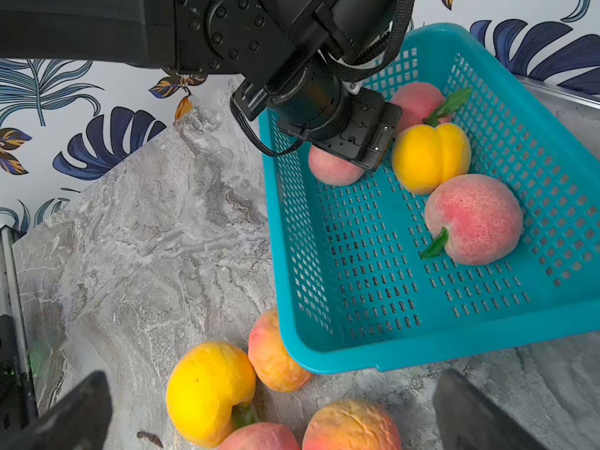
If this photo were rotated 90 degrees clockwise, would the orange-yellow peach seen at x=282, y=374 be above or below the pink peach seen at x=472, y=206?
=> Above
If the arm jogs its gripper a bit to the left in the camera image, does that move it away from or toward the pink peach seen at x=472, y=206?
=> Away from
